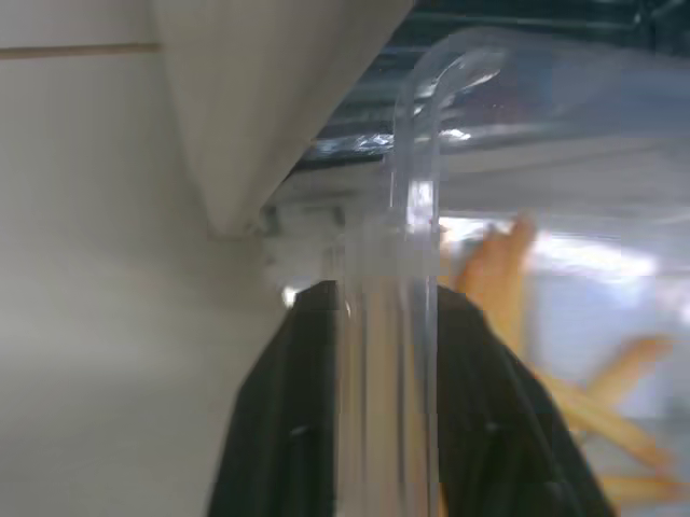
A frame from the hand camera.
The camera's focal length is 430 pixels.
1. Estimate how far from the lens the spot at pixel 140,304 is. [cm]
It's about 15.1 centimeters away.
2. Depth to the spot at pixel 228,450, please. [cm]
Roughly 6.2 centimeters.
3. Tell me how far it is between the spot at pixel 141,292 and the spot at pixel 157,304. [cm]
They're about 0.7 centimeters apart.
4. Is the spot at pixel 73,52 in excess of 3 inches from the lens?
yes
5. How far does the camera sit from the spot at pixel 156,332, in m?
The camera is 0.151 meters from the spot at pixel 156,332.
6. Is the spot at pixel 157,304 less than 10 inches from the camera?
yes
